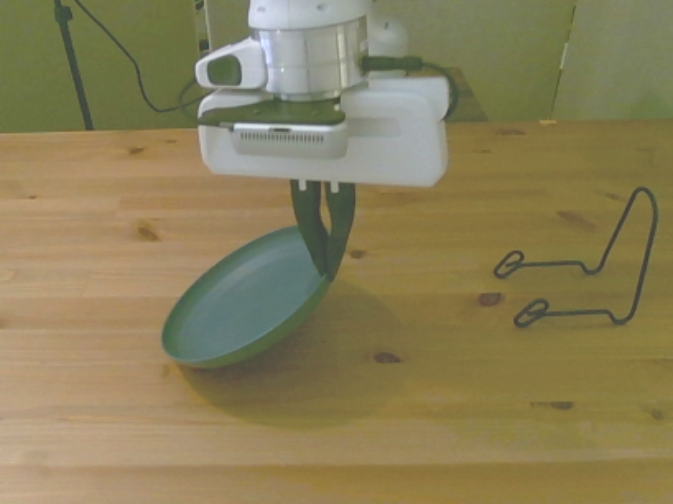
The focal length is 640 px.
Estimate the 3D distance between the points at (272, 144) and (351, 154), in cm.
6.5
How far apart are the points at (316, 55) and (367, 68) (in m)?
0.046
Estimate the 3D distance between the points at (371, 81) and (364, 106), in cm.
2.0
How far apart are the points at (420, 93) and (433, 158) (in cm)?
4.9
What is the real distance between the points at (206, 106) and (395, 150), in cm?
15.4
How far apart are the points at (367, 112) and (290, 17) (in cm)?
9.1
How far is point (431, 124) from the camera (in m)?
0.450
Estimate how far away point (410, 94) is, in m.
0.447
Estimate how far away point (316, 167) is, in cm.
49.9
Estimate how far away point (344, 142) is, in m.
0.481
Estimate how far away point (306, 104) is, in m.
0.467
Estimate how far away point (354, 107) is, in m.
0.467
